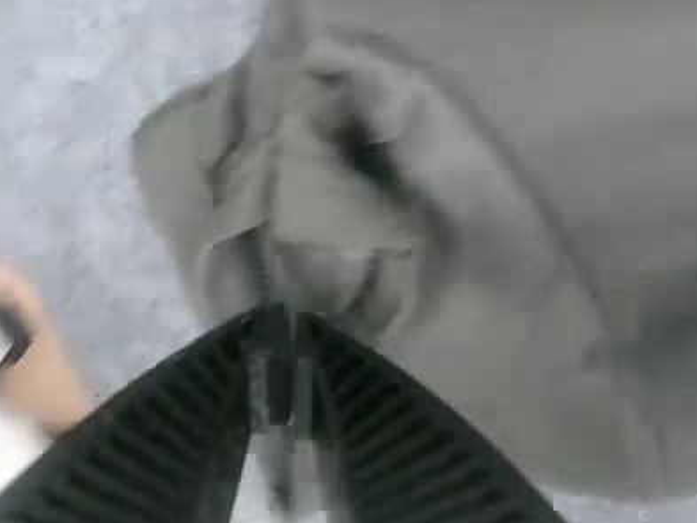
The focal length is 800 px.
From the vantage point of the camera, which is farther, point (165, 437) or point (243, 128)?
point (243, 128)

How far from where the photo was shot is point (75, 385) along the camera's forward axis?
0.238 metres

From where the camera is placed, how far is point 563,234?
177mm

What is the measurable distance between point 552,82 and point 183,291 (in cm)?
10.6

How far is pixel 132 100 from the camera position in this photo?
7.02 inches

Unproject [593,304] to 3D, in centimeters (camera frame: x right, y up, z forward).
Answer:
(5.6, -1.0, 18.4)

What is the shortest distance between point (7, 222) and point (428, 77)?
115 mm

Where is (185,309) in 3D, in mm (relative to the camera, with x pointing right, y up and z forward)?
(-43, -13, 212)

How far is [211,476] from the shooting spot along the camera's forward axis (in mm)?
100

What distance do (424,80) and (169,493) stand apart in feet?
0.337

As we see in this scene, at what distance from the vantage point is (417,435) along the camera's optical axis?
0.103 meters

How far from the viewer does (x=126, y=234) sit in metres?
0.201

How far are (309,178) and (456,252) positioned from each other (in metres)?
0.037

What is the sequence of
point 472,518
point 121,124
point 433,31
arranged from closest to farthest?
1. point 472,518
2. point 433,31
3. point 121,124

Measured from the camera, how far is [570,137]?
0.551 ft

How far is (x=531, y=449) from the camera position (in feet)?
0.643

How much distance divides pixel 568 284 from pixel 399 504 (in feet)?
0.331

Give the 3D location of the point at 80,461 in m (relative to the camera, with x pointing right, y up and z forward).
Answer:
(-0.031, -0.023, 0.095)

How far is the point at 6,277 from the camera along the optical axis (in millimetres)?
218

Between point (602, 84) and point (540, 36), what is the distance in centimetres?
1.6

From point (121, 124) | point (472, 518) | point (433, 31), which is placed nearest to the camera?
point (472, 518)

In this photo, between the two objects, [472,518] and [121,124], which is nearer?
[472,518]

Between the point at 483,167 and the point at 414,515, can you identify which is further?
the point at 483,167
